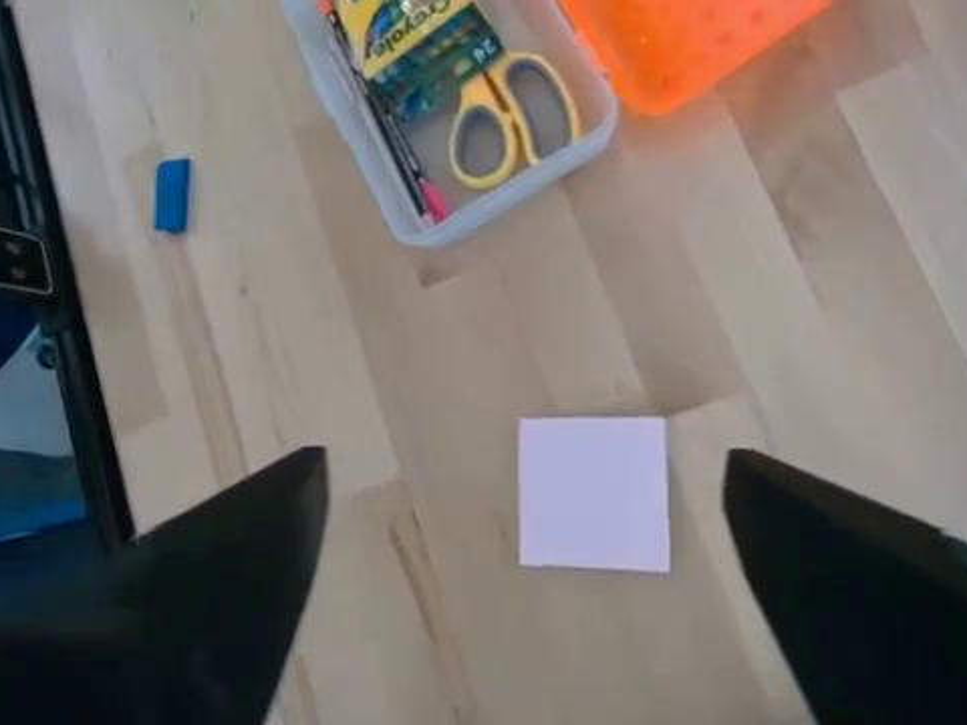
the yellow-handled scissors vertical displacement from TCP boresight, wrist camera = up 63 mm
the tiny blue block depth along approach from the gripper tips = 349 mm
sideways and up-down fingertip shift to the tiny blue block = left 207 mm, up 25 mm
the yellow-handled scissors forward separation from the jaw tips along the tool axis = 293 mm
